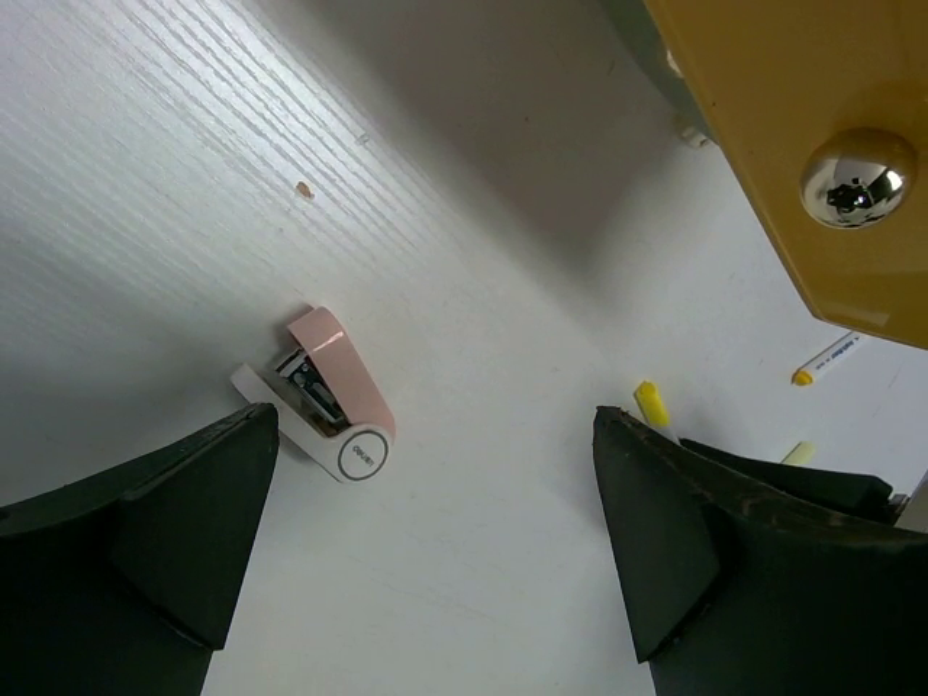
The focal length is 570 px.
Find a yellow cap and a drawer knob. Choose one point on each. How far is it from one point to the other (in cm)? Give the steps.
Yellow cap: pixel (648, 399), depth: about 34.4 cm
Drawer knob: pixel (859, 177), depth: about 12.8 cm
Offset across the image: about 7.3 cm
Depth offset = 34.4 - 12.8 = 21.6 cm
Distance = sqrt(offset across the image^2 + depth offset^2) = sqrt(7.3^2 + 21.6^2) = 22.8 cm
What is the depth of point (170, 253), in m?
0.18
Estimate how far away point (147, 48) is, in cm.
16.4
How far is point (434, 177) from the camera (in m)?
0.23
